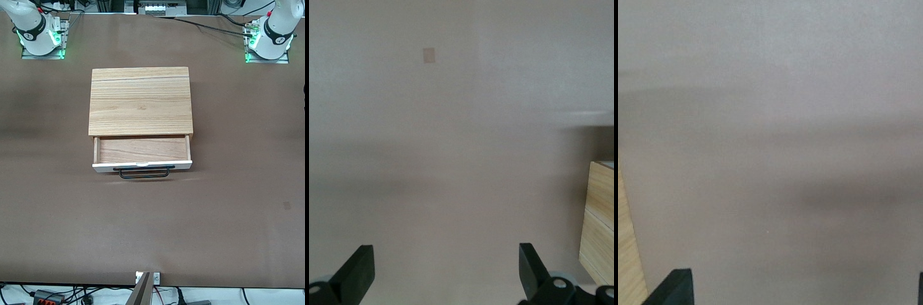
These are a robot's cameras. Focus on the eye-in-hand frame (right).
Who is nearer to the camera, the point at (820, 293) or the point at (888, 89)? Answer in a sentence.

The point at (888, 89) is closer to the camera.

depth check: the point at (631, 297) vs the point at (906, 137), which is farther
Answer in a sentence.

It would be the point at (631, 297).

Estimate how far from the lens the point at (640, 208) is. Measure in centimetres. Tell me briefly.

About 62.7 centimeters.

